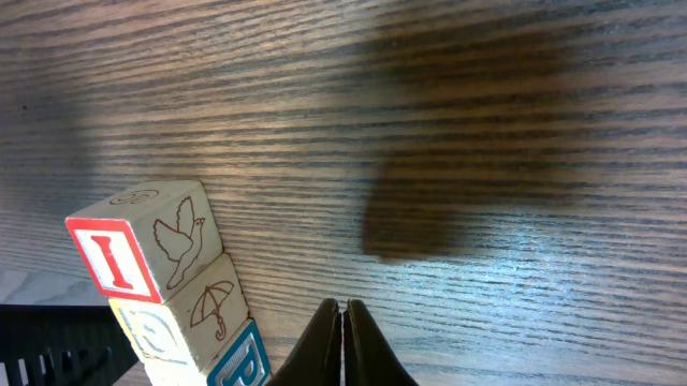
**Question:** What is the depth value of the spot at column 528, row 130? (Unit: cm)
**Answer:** 7.9 centimetres.

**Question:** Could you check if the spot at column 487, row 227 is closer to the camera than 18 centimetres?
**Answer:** Yes.

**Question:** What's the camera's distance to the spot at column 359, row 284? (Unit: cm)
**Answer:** 11.5 centimetres.

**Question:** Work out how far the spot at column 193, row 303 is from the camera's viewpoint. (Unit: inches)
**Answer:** 4.5 inches.

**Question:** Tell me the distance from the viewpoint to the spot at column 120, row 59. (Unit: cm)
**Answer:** 11.3 centimetres.

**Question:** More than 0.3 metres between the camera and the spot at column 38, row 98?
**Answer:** No.

